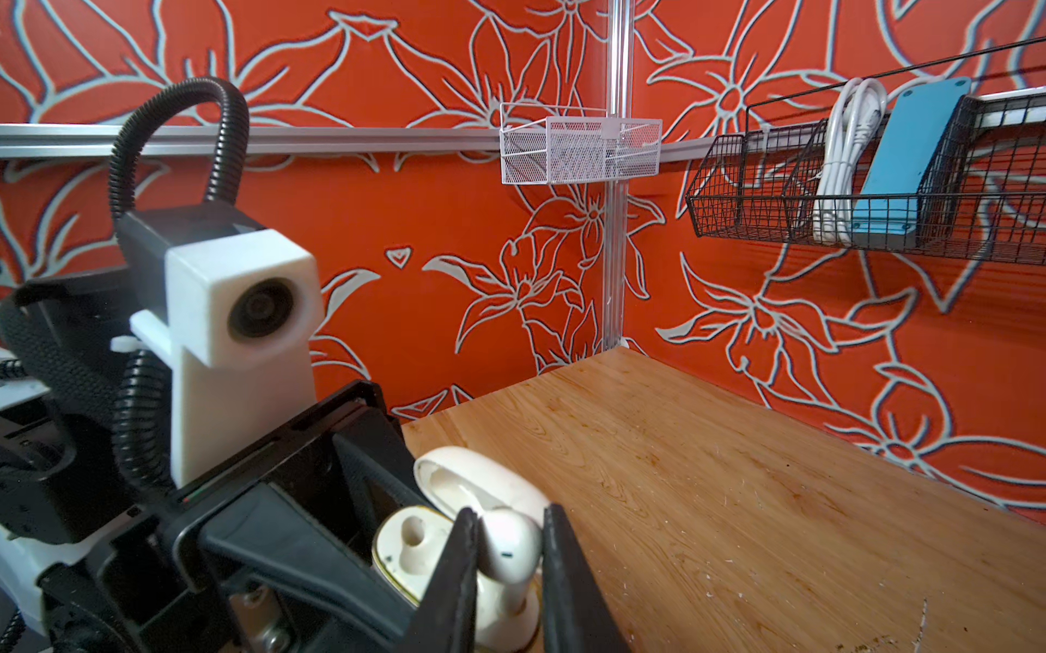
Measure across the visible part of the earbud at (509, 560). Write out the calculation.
True size ~ 2.6 cm
Endpoints: (507, 614), (512, 509)
Size in the image = sqrt((512 - 507)**2 + (614 - 509)**2) = 105 px
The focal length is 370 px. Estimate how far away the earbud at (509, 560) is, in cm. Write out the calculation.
Depth = focal length * true size / size in the image = 370 * 2.6 / 105 = 9.2 cm
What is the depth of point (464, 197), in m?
0.649
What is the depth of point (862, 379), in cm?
51.4
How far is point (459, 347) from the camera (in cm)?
71.1
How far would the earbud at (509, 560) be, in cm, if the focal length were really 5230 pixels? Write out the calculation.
Depth = focal length * true size / size in the image = 5230 * 2.6 / 105 = 129.5 cm
